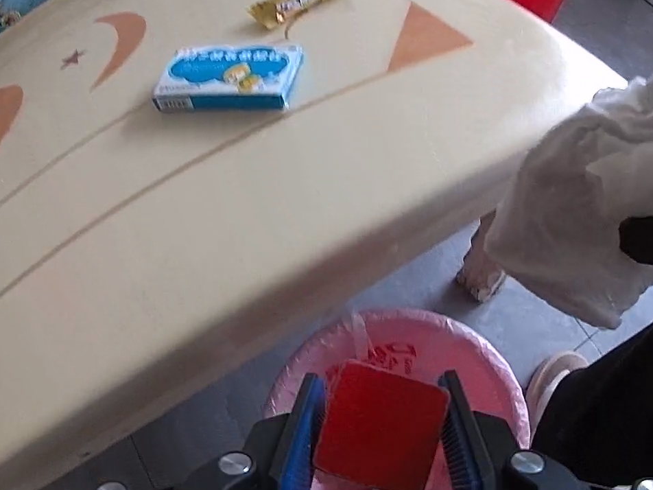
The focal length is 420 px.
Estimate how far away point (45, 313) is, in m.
0.214
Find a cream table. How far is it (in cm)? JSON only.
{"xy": [109, 252], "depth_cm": 23.5}
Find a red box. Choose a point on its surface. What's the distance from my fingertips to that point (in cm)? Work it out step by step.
Where the fingertips would meet: at (382, 392), depth ≈ 13.1 cm
Red box: at (380, 434), depth ≈ 9.7 cm
Forward = object depth - fingertip depth = 9.7 - 13.1 = -3.4 cm
Right of the fingertips ≈ 0.0 cm
Down from the fingertips ≈ 0.2 cm
Straight-line distance = √(forward² + right² + down²) = √((-3.4)² + 0.0² + 0.2²) = 3.4 cm
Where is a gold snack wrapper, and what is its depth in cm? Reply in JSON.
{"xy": [301, 0], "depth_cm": 33.9}
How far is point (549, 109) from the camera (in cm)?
30.5
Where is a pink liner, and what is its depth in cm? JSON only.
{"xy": [479, 362], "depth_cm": 42.5}
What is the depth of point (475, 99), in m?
0.303
